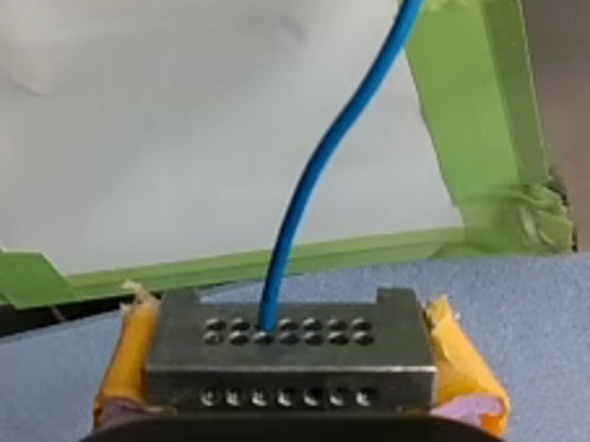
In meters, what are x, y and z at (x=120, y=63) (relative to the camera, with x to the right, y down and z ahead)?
(-0.075, -0.068, 0.336)

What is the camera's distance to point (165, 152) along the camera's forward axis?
1.224 feet

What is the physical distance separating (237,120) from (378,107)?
0.063 metres

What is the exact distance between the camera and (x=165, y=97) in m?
0.345

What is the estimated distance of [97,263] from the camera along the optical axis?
0.455 metres

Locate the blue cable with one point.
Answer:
(331, 144)

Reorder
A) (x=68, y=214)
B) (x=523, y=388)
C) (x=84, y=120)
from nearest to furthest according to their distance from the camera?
(x=84, y=120) → (x=68, y=214) → (x=523, y=388)

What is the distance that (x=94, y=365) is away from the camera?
0.490 m

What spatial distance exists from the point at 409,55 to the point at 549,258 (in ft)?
0.562

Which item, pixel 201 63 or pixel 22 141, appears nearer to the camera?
pixel 201 63

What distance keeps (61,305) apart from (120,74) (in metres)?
0.208

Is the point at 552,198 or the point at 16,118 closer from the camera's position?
the point at 552,198

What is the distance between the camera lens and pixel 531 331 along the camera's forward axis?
45.6 cm

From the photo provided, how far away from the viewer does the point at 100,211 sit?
0.417 metres

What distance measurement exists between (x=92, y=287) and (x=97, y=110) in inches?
5.92

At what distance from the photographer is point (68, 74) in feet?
1.141

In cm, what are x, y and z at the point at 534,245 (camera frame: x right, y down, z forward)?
(11.5, 1.2, 38.0)

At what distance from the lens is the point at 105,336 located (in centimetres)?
47.7
